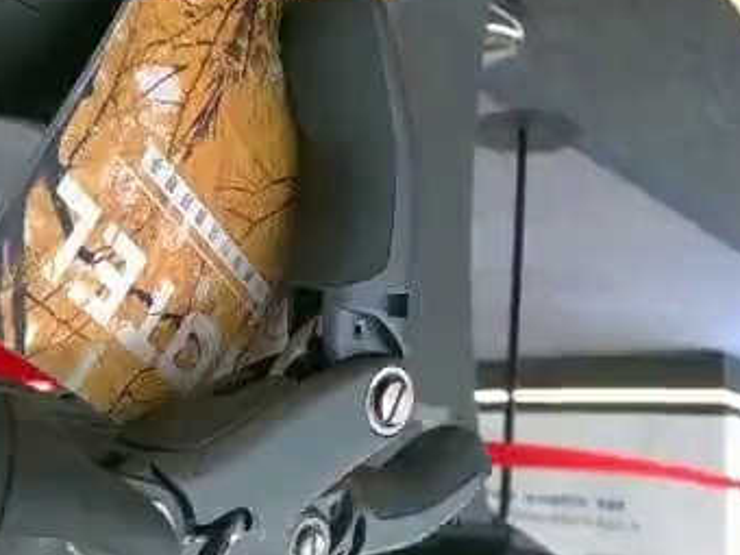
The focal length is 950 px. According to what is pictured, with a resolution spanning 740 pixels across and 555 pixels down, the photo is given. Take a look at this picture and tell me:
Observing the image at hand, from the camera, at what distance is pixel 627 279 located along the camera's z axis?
4.036 m

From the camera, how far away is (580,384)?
19.184 ft

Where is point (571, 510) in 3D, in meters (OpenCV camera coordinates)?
(1.158, 1.351, 5.685)

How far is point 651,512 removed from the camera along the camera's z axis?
5.429 m

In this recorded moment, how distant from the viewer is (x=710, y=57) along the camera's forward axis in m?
2.062

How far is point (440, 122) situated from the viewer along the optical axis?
1.339m

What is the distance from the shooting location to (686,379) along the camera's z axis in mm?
5506

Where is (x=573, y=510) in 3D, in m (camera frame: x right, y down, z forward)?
(1.171, 1.351, 5.686)

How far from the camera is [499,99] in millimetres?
2358

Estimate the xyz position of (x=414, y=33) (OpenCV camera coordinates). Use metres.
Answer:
(0.060, -0.343, 1.313)

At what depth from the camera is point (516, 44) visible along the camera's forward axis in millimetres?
2041

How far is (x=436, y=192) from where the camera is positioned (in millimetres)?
1323
